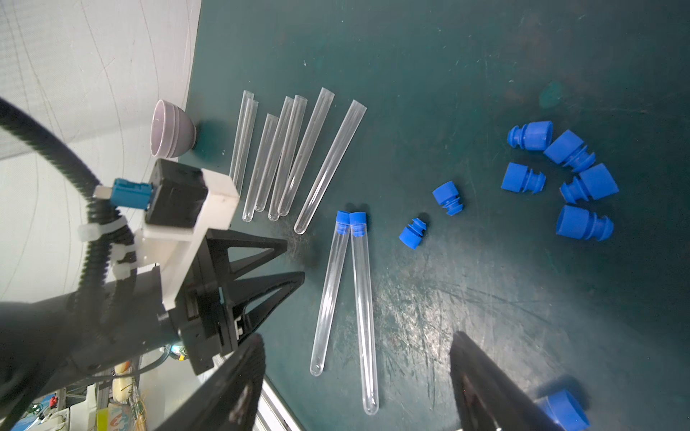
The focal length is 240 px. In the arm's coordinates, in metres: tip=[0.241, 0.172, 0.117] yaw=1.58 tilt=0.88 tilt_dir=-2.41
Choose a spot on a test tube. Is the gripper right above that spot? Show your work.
Test tube: at (355, 112)
Going straight down, the gripper lands at: (448, 302)
Gap right in the image ≈ -0.082 m
Gap up in the image ≈ 0.167 m
Image right, in the arm's axes = (cos(yaw), sin(yaw)) = (cos(1.58), sin(1.58)) = (-0.009, 1.000)
Image up, in the arm's axes = (-sin(yaw), cos(yaw)) = (-1.000, -0.009)
Move = gap right × image right + gap up × image up = -0.082 × (-0.009, 1.000) + 0.167 × (-1.000, -0.009) = (-0.166, -0.084) m
New position = tip + move = (0.241, 0.172) + (-0.166, -0.084) = (0.075, 0.088) m
Length of the move = √((-0.166)² + (-0.084)²) = 0.186 m
Lined up (within 0.02 m)? 0.186 ≥ 0.02, so no
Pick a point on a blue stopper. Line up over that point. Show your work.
Blue stopper: at (446, 195)
Going straight down, the gripper lands at: (448, 302)
Gap right in the image ≈ 0.007 m
Gap up in the image ≈ 0.073 m
Image right, in the arm's axes = (cos(yaw), sin(yaw)) = (cos(1.58), sin(1.58)) = (-0.009, 1.000)
Image up, in the arm's axes = (-sin(yaw), cos(yaw)) = (-1.000, -0.009)
Move = gap right × image right + gap up × image up = 0.007 × (-0.009, 1.000) + 0.073 × (-1.000, -0.009) = (-0.073, 0.006) m
New position = tip + move = (0.241, 0.172) + (-0.073, 0.006) = (0.168, 0.178) m
Length of the move = √((-0.073)² + 0.006²) = 0.073 m
Lined up already (within 0.02 m)? 0.073 ≥ 0.02, so no
